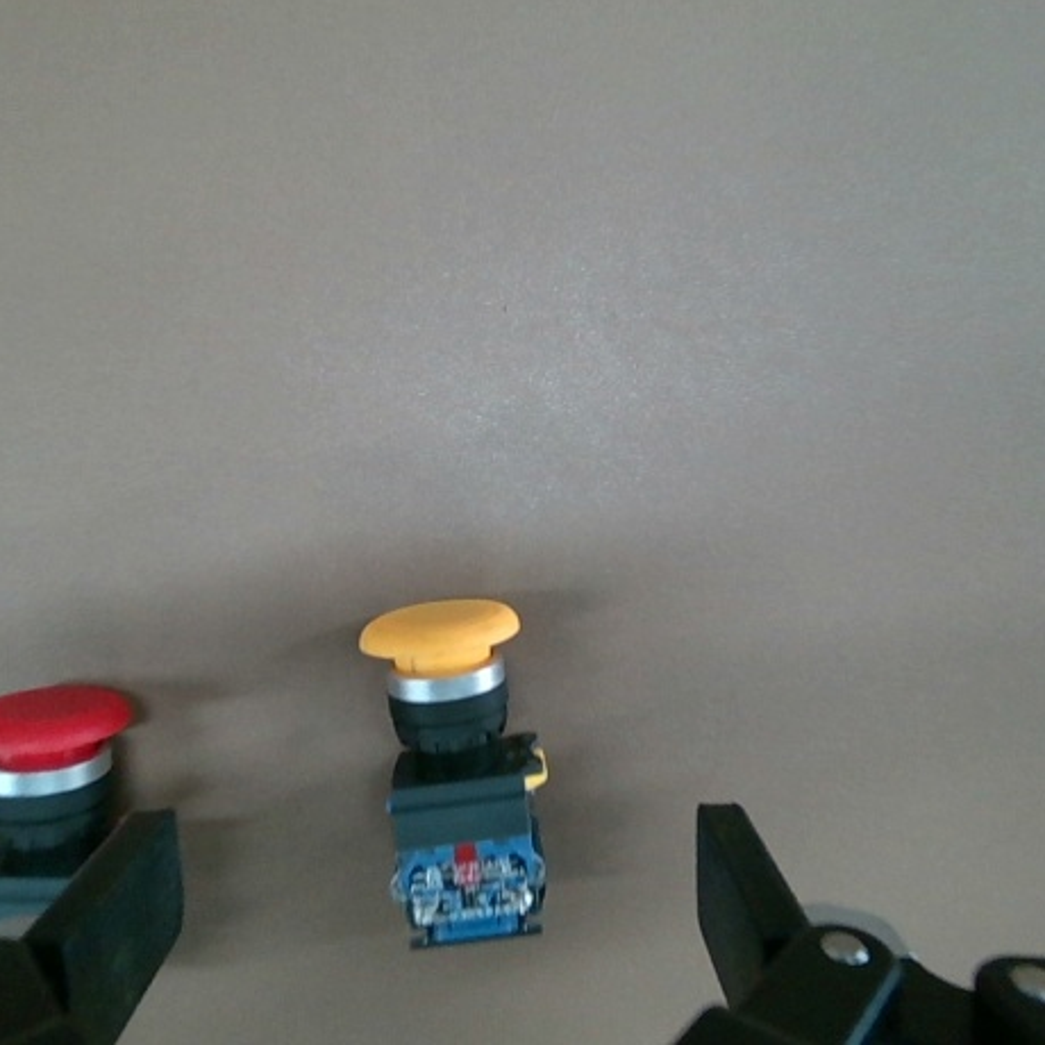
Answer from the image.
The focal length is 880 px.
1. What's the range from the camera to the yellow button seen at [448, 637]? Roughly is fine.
9 inches
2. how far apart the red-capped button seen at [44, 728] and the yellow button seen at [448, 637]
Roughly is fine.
4 inches
